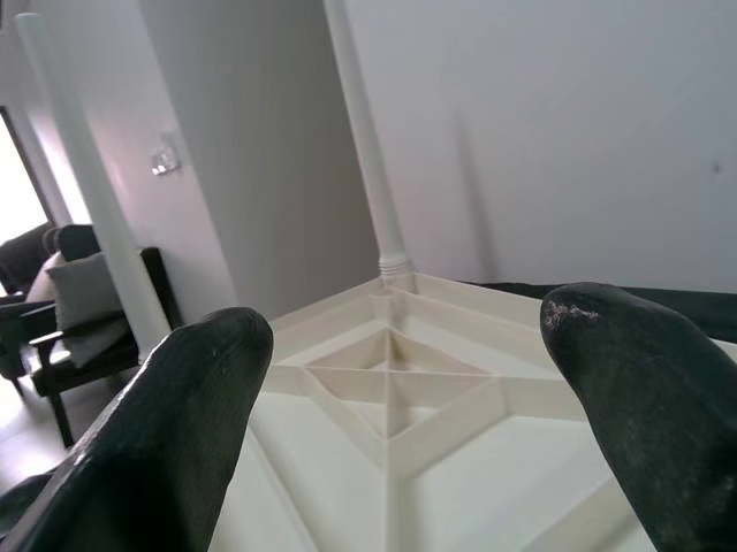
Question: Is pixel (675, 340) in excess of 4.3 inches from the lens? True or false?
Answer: false

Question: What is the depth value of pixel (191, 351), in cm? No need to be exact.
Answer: That's 7 centimeters.

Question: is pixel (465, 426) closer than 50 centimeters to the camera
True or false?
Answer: true

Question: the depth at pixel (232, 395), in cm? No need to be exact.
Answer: The depth is 8 centimeters.

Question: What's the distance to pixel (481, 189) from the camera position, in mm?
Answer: 685 millimeters.

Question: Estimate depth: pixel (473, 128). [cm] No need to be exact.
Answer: I'd say 67 centimeters.

